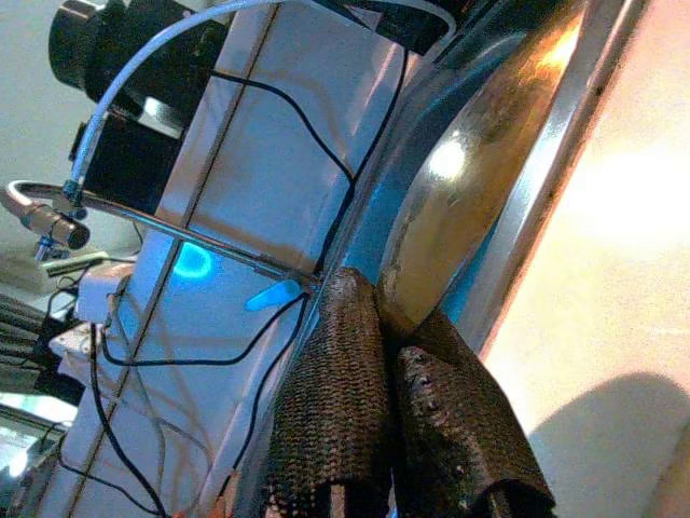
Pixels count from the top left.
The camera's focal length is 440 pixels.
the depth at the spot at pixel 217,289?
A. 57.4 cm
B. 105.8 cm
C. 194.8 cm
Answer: A. 57.4 cm
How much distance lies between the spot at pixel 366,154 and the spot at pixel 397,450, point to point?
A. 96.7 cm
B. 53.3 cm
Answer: B. 53.3 cm
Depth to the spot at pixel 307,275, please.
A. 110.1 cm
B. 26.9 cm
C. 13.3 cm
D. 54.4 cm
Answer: D. 54.4 cm
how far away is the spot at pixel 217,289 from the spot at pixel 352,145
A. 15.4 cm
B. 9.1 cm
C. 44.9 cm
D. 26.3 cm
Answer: D. 26.3 cm
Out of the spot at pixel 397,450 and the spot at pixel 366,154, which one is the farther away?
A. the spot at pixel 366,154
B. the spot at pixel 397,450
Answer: A. the spot at pixel 366,154
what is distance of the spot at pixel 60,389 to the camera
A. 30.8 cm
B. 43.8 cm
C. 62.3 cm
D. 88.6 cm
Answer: C. 62.3 cm
